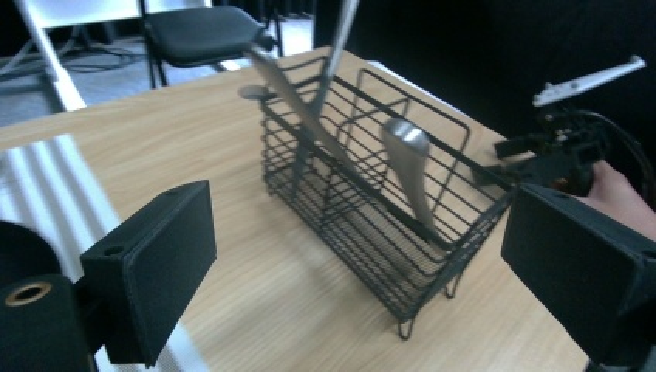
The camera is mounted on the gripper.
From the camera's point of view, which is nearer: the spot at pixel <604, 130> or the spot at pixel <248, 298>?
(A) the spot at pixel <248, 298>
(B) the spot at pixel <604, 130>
(A)
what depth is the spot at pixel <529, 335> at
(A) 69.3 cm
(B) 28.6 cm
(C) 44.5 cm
(B)
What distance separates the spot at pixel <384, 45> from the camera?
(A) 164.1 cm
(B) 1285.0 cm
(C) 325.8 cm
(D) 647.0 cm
(A)
